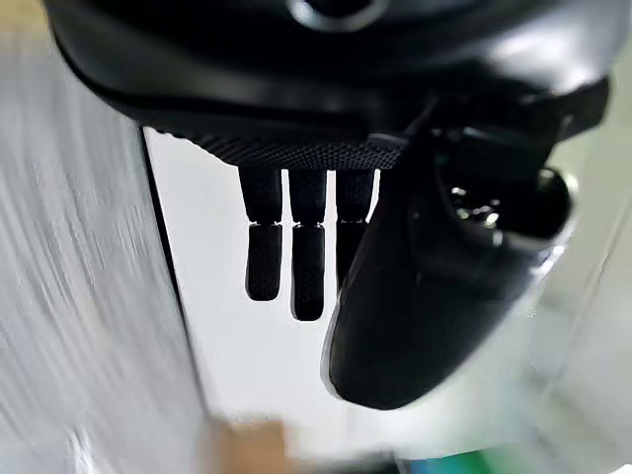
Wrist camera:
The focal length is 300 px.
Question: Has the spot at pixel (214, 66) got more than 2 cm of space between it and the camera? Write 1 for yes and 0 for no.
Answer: 1

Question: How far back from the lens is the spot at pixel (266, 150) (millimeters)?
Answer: 75 mm

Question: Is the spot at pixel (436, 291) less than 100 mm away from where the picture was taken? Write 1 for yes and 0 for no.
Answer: 1

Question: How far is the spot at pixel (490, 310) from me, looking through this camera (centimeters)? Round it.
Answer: 6 cm

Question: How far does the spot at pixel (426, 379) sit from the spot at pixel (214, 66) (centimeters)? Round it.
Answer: 8 cm

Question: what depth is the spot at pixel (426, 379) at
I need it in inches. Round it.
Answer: 3 in

